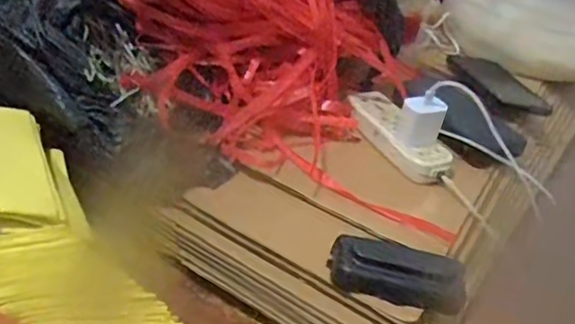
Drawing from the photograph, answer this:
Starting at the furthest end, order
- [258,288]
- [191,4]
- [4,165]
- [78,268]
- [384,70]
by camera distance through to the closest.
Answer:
[384,70] → [191,4] → [258,288] → [4,165] → [78,268]

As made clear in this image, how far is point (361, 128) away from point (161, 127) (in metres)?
0.216

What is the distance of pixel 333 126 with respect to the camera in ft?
2.131

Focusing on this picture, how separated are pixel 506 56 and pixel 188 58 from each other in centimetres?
52.8

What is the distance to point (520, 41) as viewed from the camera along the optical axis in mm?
898

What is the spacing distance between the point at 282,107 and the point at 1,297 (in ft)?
1.145

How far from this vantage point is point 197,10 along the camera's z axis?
60.5cm

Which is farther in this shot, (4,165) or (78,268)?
(4,165)

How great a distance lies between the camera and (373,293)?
0.482 meters

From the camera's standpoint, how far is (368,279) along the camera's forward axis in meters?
0.481

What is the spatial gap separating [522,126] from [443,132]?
16.5cm

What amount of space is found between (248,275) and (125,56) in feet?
0.899

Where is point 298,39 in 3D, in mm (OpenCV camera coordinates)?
(11, -127, 629)

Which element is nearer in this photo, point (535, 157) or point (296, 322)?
point (296, 322)

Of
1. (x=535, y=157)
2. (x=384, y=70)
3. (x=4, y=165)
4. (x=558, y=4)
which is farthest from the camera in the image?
(x=558, y=4)

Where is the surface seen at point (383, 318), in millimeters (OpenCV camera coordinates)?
(75, 122, 477)

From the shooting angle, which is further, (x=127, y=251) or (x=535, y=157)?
(x=535, y=157)

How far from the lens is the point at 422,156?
2.022ft

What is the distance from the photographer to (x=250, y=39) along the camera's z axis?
2.039ft

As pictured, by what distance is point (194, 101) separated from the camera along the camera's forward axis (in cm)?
60.3

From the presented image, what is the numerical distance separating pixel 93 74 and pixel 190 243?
0.188m

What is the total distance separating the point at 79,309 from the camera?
363 mm

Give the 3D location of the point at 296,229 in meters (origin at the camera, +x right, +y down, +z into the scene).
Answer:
(0.008, 0.059, 0.531)
